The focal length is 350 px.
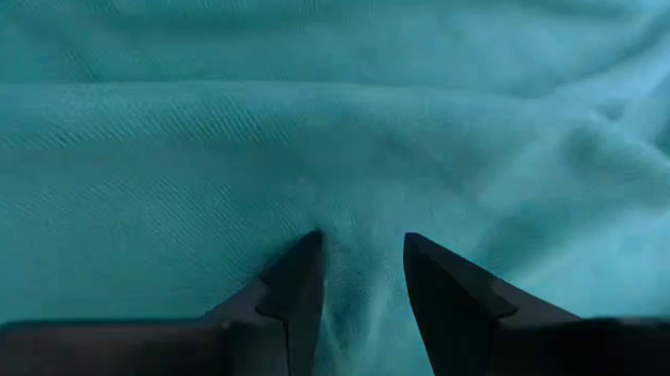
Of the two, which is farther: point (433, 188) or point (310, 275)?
point (433, 188)

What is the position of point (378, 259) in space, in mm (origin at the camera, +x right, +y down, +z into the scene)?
(15, 24, 118)

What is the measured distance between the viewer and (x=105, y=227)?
94mm

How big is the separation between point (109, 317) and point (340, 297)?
0.07 metres

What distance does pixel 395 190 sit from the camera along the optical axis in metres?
0.12

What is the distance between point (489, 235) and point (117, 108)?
0.429ft

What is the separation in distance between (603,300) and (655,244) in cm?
3.7

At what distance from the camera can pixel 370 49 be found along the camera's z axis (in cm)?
11.9

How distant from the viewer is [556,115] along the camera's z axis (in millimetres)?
135

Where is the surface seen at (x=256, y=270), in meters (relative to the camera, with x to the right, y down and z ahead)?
(-0.024, 0.026, 0.108)

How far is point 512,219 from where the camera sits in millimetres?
135

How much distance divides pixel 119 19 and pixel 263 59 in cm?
3.9

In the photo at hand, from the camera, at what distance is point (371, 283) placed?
11.6 cm

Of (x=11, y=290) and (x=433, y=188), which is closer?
(x=11, y=290)

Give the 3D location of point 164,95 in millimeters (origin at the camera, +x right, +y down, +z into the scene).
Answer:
(-47, -25, 96)

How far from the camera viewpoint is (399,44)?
12.1 cm

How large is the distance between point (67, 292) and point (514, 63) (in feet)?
0.55

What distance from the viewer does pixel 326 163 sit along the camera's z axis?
11.2cm

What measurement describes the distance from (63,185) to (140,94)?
0.102ft

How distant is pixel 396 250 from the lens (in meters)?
0.12
